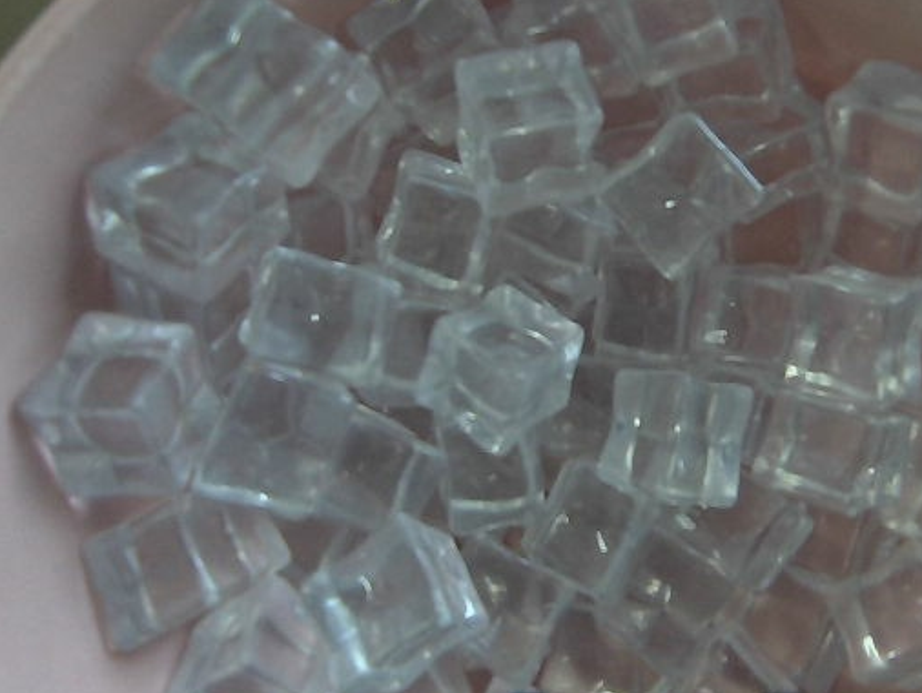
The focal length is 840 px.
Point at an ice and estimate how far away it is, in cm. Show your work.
Pixel: (172, 562)
Edge pixels: (151, 510), (205, 612)
Span in pixels = √((205 - 151)² + (612 - 510)²) = 115 px
Real span ≈ 2.0 cm
Distance from the camera = focal length · real span / span in pixels = 840 · 2.0 / 115 = 14.6 cm
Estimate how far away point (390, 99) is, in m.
0.158
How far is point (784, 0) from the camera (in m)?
0.168
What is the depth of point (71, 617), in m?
0.133
